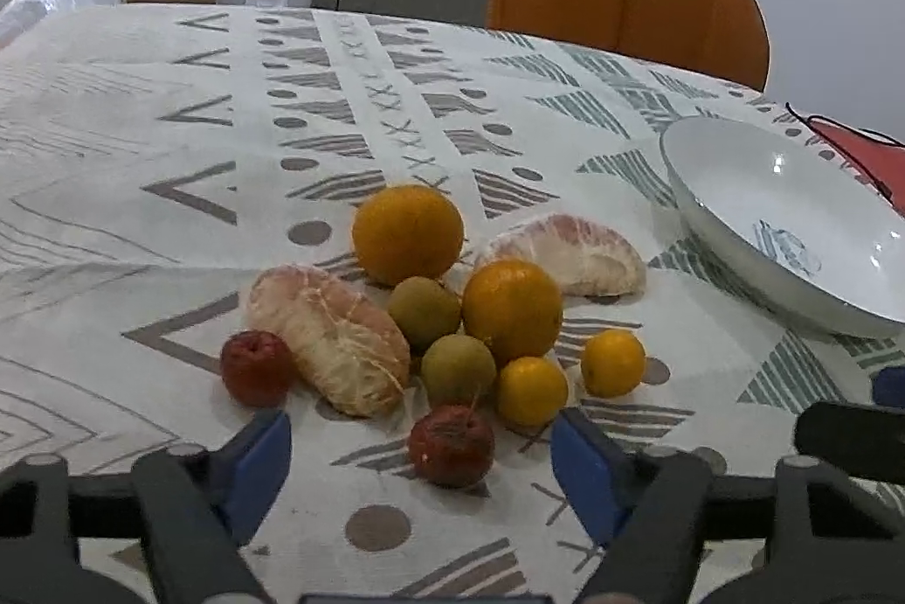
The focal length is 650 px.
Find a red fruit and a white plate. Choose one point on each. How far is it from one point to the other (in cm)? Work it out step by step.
Red fruit: at (254, 363), depth ≈ 19.4 cm
White plate: at (797, 229), depth ≈ 37.5 cm
Difference in the image plane ≈ 30.2 cm
Depth difference = 37.5 - 19.4 = 18.1 cm
Distance = √(difference in the image plane² + depth difference²) = √(30.2² + 18.1²) = 35.2 cm
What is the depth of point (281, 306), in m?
0.222
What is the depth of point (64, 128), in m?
0.307
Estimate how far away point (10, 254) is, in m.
0.223
